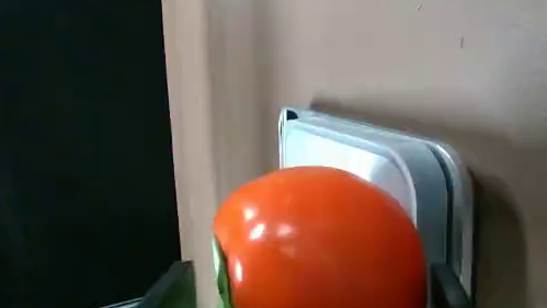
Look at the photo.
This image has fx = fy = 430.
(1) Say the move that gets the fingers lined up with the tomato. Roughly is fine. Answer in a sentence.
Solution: Slide 5 mm right and 25 mm up.
